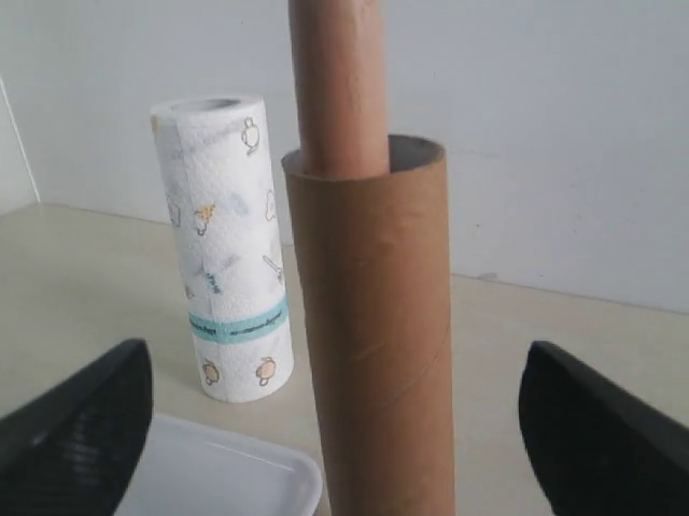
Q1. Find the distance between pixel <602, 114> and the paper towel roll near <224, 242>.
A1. It's about 34.7 centimeters.

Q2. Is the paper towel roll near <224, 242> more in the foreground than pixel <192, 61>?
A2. Yep.

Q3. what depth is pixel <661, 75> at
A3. Estimated at 44.4 centimeters.

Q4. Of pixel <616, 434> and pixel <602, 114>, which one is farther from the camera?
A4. Pixel <602, 114> is further.

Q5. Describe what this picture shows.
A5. A smooth pinkish-brown cylinder sticks out of the top of a brown cardboard tube, with a patterned paper towel roll and a white tray on the pale surface behind.

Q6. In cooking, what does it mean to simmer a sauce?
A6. It means to cook it gently just below a full boil.

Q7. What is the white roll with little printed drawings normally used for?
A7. It is used for wiping up spills and drying things.

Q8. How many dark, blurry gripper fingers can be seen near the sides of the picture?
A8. Two

